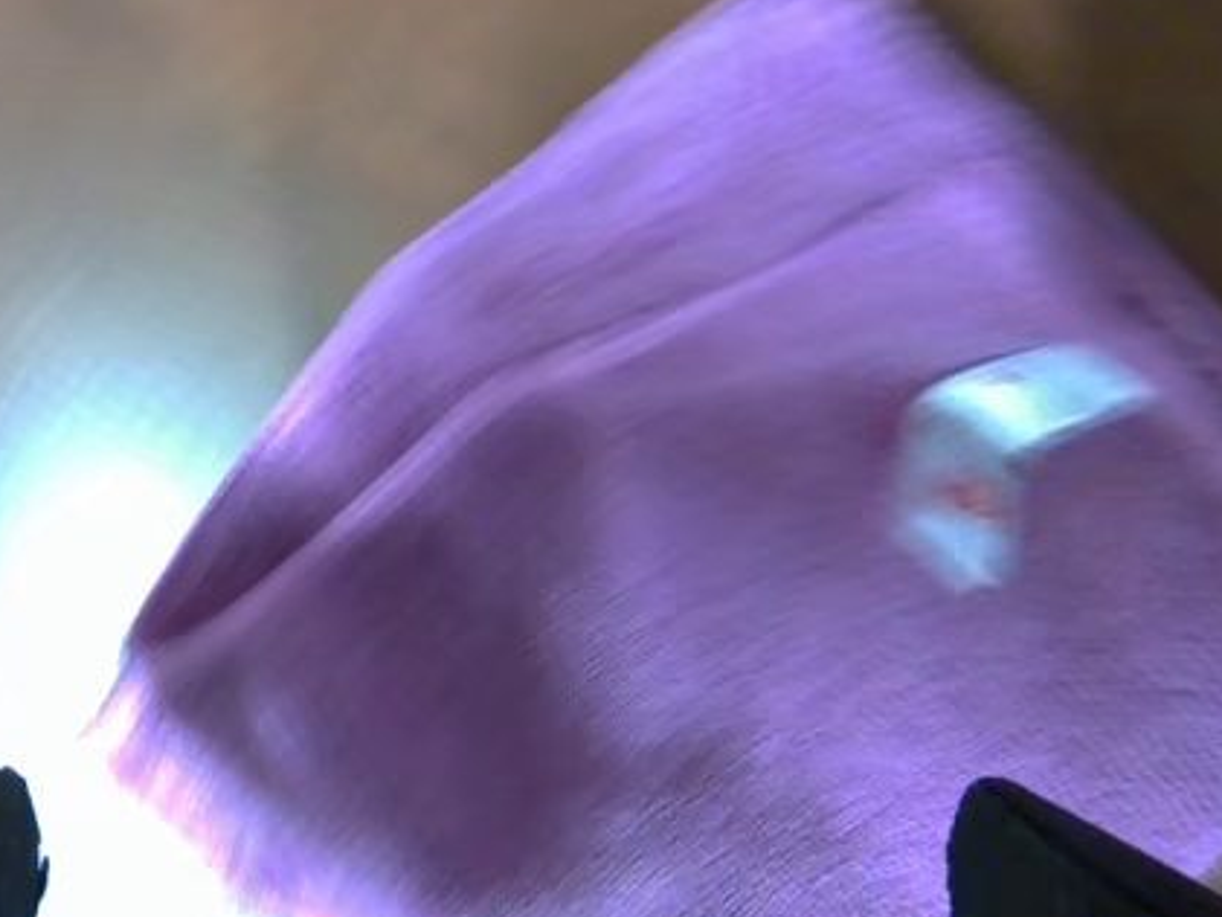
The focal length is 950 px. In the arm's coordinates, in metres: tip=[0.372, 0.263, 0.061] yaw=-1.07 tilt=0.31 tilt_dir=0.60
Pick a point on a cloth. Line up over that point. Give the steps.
Cloth: pixel (564, 709)
Spot straight below the gripper: (493, 672)
Error right in the image ≈ 0.011 m
Error up in the image ≈ -0.006 m
Image right, in the arm's axes = (cos(yaw), sin(yaw)) = (cos(-1.07), sin(-1.07)) = (0.480, -0.877)
Image up, in the arm's axes = (-sin(yaw), cos(yaw)) = (0.877, 0.480)
Move = error right × image right + error up × image up = 0.011 × (0.480, -0.877) + (-0.006) × (0.877, 0.480) = (0.000, -0.013) m
Target = tip + move = (0.372, 0.263) + (0.000, -0.013) = (0.372, 0.250) m
Length of the move = √(0.000² + (-0.013)²) = 0.013 m
Already lined up (within 0.02 m)? 0.013 < 0.02, so yes
